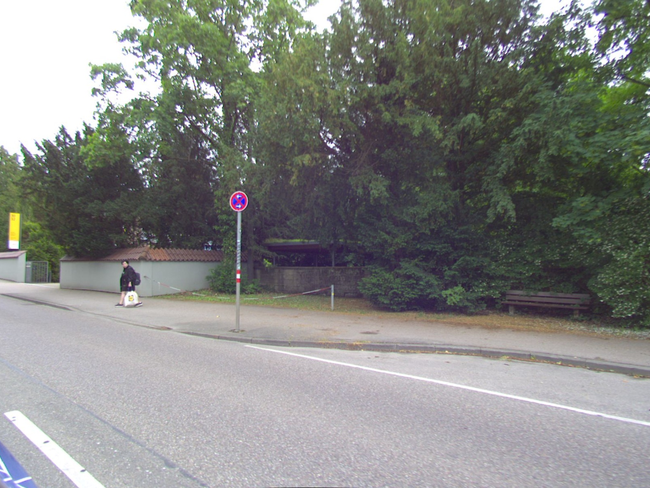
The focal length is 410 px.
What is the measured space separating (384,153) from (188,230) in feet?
41.4

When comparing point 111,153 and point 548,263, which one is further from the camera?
point 111,153

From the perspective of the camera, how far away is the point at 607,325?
376 inches

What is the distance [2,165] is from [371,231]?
165 feet

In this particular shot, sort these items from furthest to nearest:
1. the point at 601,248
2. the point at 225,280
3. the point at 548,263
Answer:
the point at 225,280
the point at 548,263
the point at 601,248

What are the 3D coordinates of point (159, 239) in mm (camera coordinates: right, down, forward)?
(-10889, -292, 26286)

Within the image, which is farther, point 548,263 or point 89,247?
point 89,247

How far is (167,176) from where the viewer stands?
2239 cm

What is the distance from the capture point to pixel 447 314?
1131cm

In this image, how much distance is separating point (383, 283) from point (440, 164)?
14.3 feet

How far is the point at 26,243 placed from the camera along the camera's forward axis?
30972mm

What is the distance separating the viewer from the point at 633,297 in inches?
352

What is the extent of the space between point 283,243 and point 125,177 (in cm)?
771

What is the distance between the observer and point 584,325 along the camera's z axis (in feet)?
31.4

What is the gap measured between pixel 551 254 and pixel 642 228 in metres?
2.18

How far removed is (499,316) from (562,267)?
2.76 meters

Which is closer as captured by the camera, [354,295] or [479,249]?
[479,249]

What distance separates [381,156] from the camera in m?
12.4

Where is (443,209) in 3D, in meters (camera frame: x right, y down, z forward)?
(3.43, -0.97, 11.84)

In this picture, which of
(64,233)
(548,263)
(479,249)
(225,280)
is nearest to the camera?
(548,263)

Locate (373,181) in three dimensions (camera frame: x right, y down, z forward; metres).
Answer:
(1.39, -1.74, 11.59)

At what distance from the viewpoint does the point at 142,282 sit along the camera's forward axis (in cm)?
1351

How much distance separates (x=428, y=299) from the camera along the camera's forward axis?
12070mm
